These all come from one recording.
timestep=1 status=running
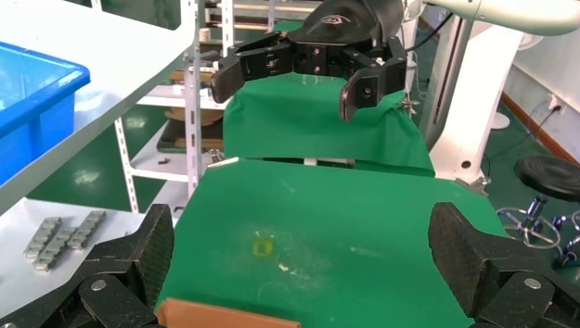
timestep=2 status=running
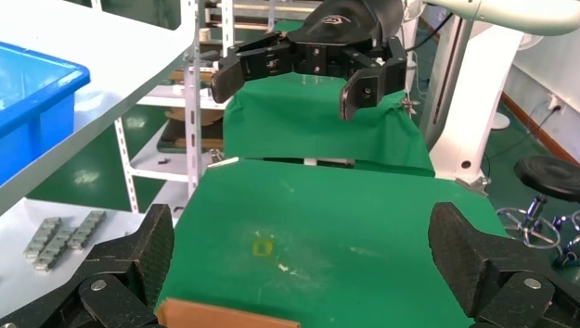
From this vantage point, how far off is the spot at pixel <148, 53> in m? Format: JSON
{"estimate_m": 0.64}
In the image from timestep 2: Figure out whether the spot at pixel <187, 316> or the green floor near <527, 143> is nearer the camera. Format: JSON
{"estimate": "spot at pixel <187, 316>"}
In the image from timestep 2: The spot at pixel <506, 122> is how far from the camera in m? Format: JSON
{"estimate_m": 3.25}
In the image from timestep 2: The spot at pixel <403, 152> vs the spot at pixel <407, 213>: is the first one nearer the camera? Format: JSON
{"estimate": false}
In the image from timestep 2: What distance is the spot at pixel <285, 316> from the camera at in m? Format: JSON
{"estimate_m": 0.55}
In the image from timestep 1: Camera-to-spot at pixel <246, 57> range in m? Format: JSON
{"estimate_m": 0.34}
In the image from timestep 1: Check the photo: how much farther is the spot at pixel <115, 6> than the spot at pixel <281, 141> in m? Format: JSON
{"estimate_m": 2.92}
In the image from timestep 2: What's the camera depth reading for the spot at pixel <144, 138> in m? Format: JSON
{"estimate_m": 2.77}
